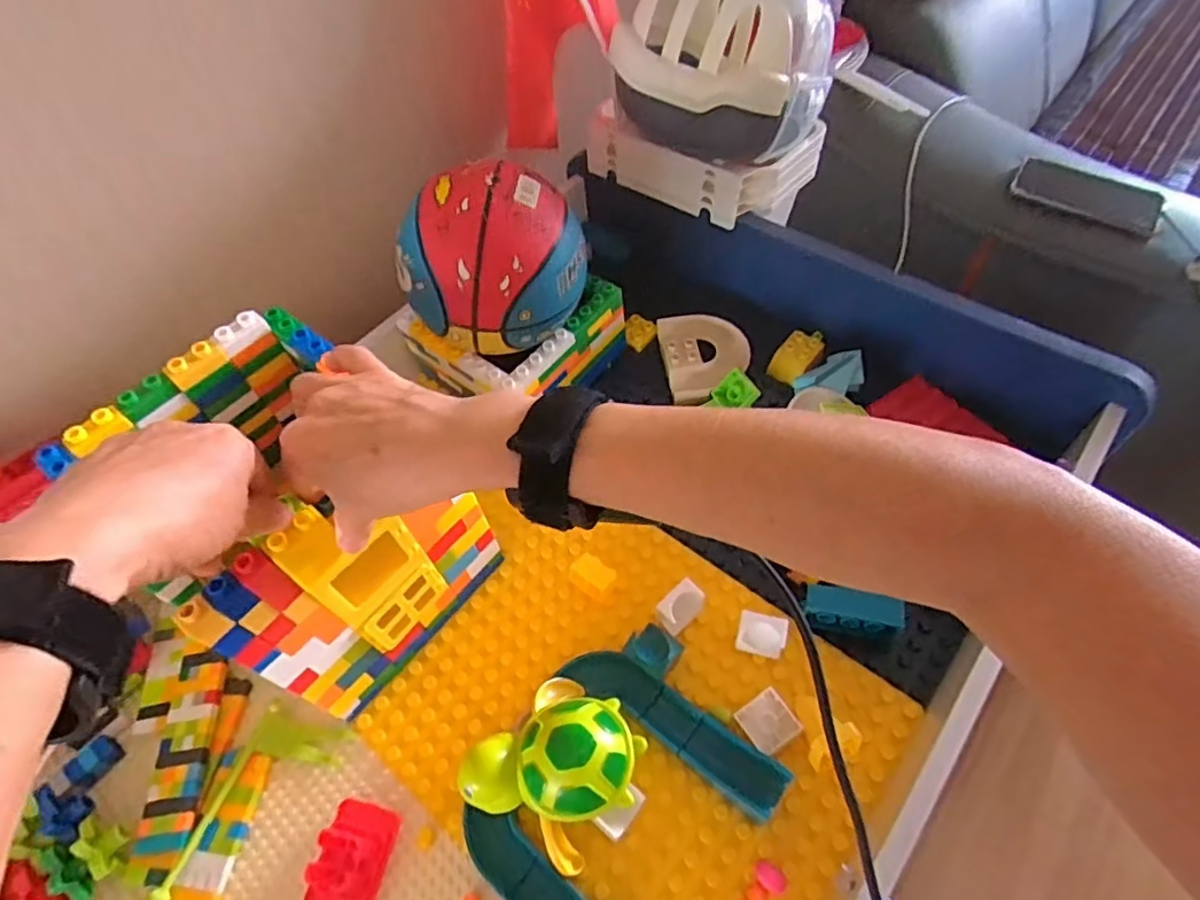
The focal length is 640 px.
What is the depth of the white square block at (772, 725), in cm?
42.0
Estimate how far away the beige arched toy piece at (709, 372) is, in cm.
59.9
